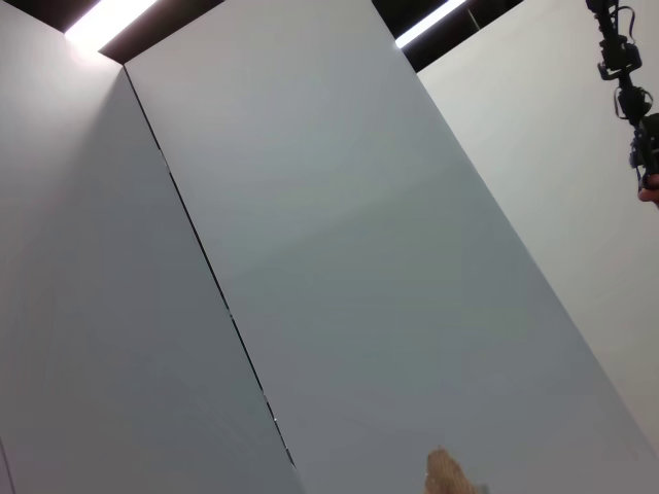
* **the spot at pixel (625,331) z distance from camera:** 2.8 meters
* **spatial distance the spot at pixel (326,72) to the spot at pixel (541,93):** 2.6 meters
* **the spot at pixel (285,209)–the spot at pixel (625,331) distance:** 2.4 meters
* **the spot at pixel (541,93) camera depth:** 3.2 meters
